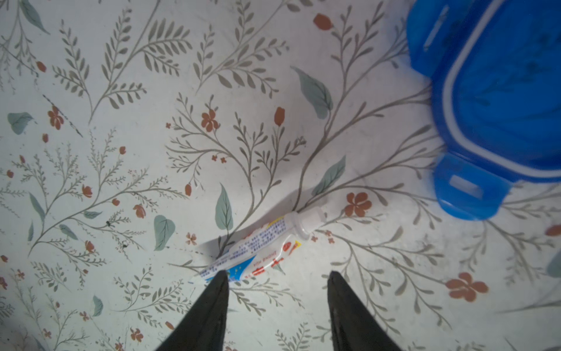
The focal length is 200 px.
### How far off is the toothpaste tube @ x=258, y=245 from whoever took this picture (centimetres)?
12.9 centimetres

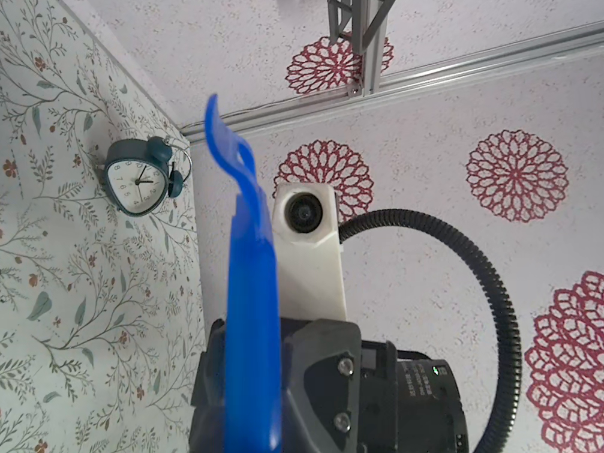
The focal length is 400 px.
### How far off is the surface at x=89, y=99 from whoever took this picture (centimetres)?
46.6 centimetres

